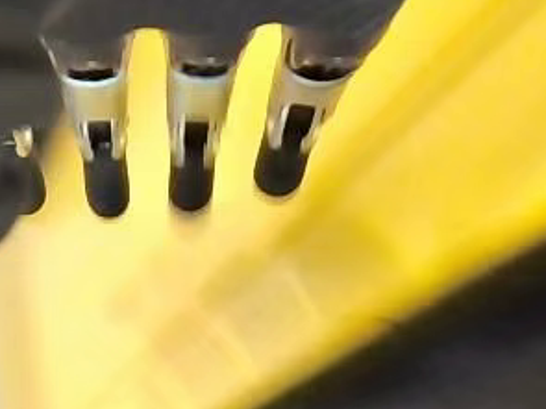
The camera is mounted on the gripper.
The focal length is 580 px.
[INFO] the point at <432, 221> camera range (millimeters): 203
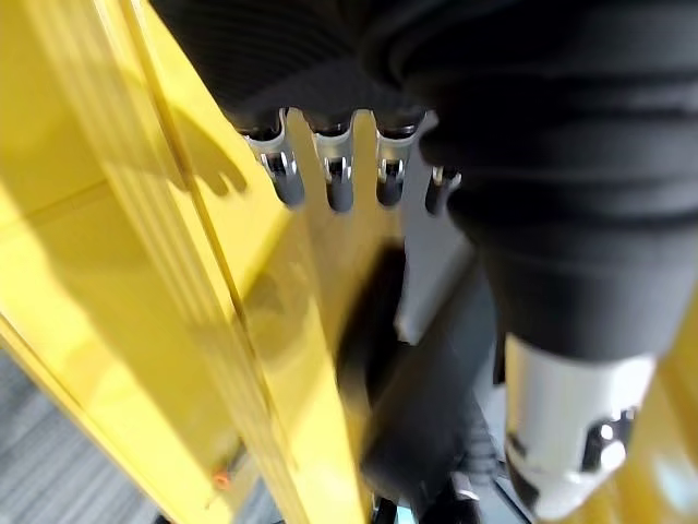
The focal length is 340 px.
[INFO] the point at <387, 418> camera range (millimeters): 176
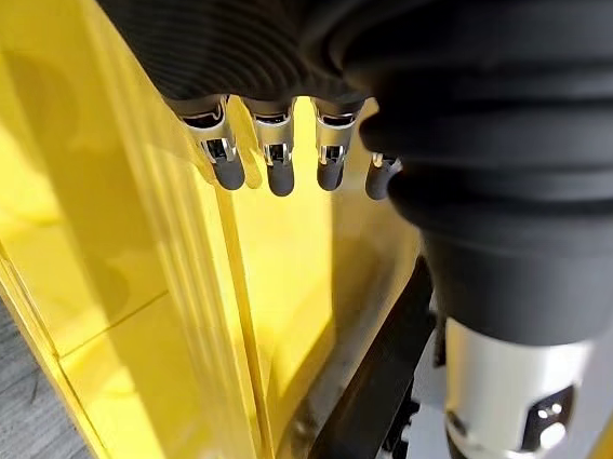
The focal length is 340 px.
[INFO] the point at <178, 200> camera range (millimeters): 155
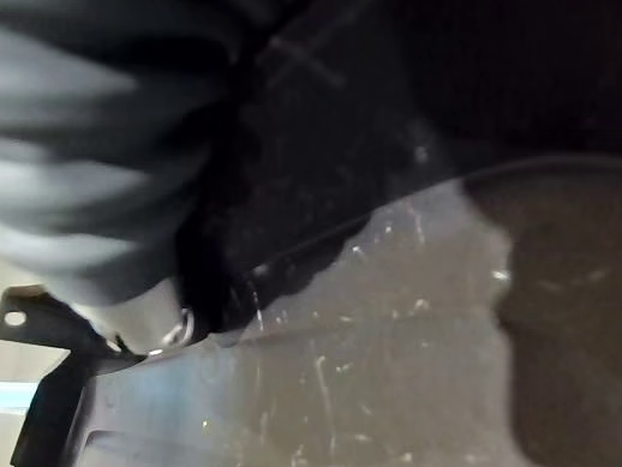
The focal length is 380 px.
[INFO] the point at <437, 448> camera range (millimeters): 69
